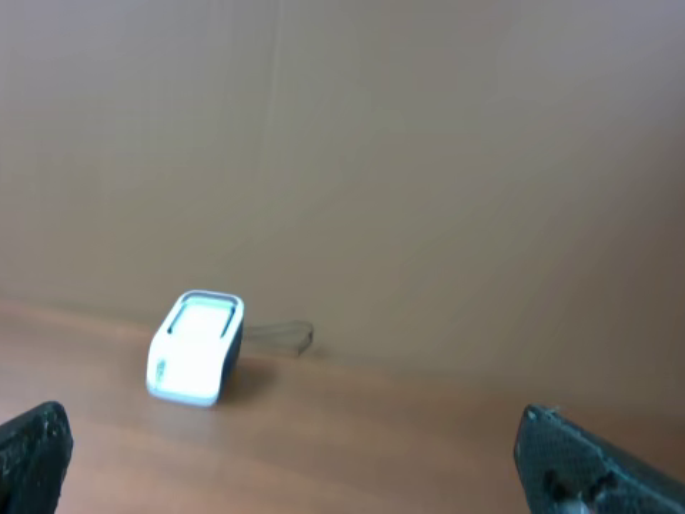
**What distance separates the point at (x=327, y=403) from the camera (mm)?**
558 millimeters from the camera.

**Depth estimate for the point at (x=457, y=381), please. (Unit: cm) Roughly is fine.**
66 centimeters.

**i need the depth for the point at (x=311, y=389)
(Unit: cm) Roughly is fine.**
Somewhere near 59 centimeters.

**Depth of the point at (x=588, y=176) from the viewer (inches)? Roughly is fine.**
23 inches, roughly.

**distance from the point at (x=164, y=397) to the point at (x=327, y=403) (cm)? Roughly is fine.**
I get 19 centimeters.

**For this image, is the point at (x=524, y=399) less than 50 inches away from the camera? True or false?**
true

